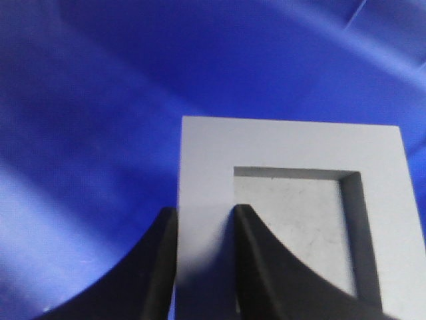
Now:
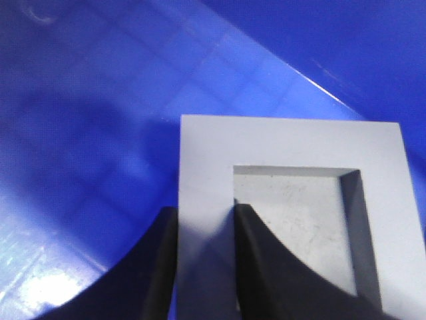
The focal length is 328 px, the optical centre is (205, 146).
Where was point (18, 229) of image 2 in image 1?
[73, 241]
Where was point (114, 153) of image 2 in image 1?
[134, 193]
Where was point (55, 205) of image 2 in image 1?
[97, 226]
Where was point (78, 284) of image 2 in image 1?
hidden
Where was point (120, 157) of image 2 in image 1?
[139, 196]
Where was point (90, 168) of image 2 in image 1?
[119, 203]
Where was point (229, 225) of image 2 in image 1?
moved
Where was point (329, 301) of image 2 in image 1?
on the gripper
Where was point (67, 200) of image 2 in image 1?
[104, 223]
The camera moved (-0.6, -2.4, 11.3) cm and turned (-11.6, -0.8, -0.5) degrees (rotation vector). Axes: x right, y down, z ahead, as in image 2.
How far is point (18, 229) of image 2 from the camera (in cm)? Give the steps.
In image 1: (73, 241)
Lens distortion: small
Corrected for the turn = (73, 241) rotated by (11.6, 0.8, 0.5) degrees = (82, 171)
Shift in x = 82 − 18 = 64 px
Pixels from centre = 82 − 205 = -123 px
Depth = (focal length × move right − pixels from centre × move ahead) / shift = (328 × (-0.6) − (-123) × 11.3) / 64 = (-196.8 − (-1389.9)) / 64 = 1193.1 / 64 = 18.6 cm
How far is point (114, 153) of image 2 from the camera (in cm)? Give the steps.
In image 1: (134, 193)
Lens distortion: small
Corrected for the turn = (134, 193) rotated by (11.6, 0.8, 0.5) degrees = (139, 126)
Shift in y = 126 − 153 = -27 px
Pixels from centre = 126 − 146 = -20 px
Depth = (focal length × move down − pixels from centre × move ahead) / shift = (328 × (-2.4) − (-20) × 11.3) / (-27) = (-787.2 − (-226)) / (-27) = -561.2 / (-27) = 20.8 cm
